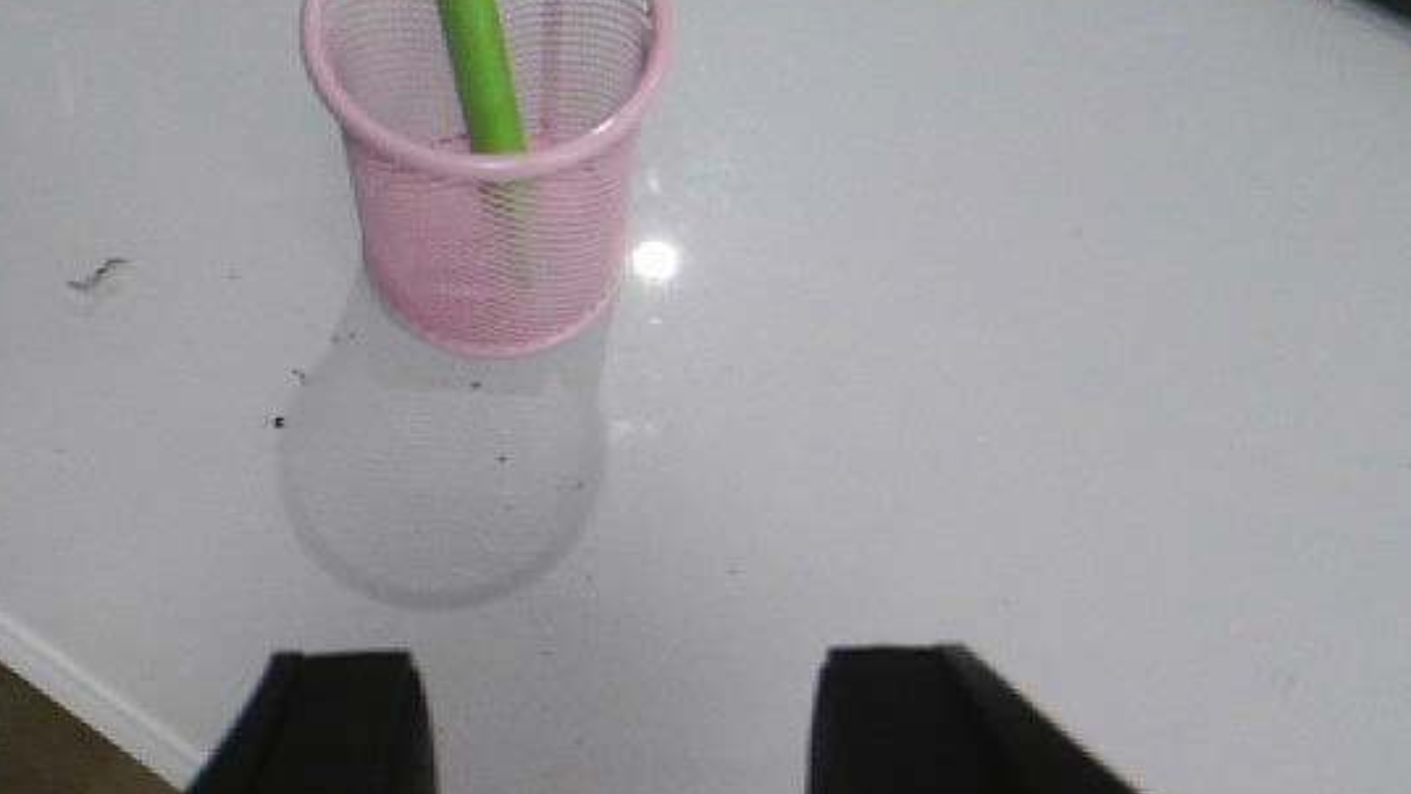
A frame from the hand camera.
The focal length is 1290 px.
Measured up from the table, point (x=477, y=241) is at 6.3 cm.
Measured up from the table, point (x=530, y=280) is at 4.1 cm.
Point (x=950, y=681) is 23.9 cm above the table.
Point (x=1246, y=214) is 0.0 cm above the table.
